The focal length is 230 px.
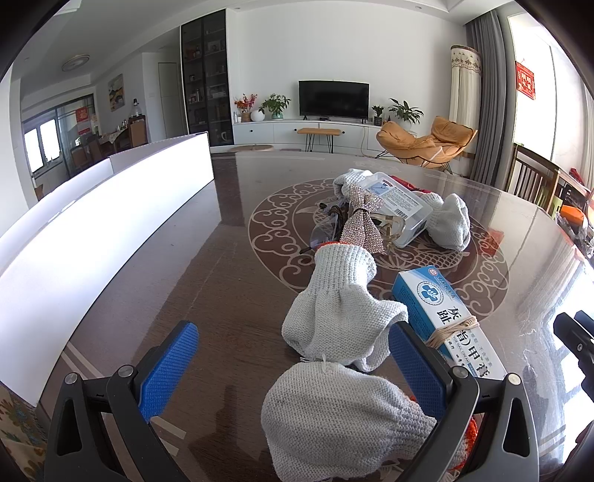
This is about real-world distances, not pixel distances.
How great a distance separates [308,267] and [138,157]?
0.478 meters

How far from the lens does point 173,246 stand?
25.4 cm

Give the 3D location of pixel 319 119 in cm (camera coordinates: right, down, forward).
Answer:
(38.4, -184.6, 264.1)

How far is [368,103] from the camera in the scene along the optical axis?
7.500 ft

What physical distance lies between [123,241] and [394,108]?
3082mm

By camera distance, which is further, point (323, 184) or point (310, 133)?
point (310, 133)

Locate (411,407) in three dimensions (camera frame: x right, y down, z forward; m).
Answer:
(0.054, 0.068, 0.075)

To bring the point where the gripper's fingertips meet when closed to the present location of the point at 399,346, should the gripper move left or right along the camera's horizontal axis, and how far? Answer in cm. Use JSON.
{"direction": "right", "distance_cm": 5.0}

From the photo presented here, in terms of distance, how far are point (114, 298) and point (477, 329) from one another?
333mm

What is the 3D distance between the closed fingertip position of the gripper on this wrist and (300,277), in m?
0.079

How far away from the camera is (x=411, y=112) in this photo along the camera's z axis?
2.114 meters

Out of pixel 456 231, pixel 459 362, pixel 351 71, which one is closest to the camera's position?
pixel 459 362

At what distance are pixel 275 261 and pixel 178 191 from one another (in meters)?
0.221

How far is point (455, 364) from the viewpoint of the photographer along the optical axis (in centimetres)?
10.4

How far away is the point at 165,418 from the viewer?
0.104 meters

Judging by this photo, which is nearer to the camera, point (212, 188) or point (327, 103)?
point (212, 188)

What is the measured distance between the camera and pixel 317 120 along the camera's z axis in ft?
8.357

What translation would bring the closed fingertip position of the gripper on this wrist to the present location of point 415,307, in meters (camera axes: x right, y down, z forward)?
(0.092, 0.003, 0.017)

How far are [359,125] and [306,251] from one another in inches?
110.21

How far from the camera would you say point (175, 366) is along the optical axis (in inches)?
3.12

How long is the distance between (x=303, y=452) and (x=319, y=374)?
0.040 m

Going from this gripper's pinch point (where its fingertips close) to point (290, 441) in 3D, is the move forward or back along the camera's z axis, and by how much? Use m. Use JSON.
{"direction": "back", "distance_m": 0.054}

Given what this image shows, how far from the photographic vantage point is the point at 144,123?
321.9 centimetres

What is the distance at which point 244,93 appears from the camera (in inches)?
104.25

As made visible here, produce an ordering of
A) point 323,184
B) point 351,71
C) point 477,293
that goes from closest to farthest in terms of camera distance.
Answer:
1. point 477,293
2. point 323,184
3. point 351,71

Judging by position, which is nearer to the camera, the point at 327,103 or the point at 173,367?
the point at 173,367

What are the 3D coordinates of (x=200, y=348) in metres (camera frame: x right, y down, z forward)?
(-0.067, 0.068, 0.151)
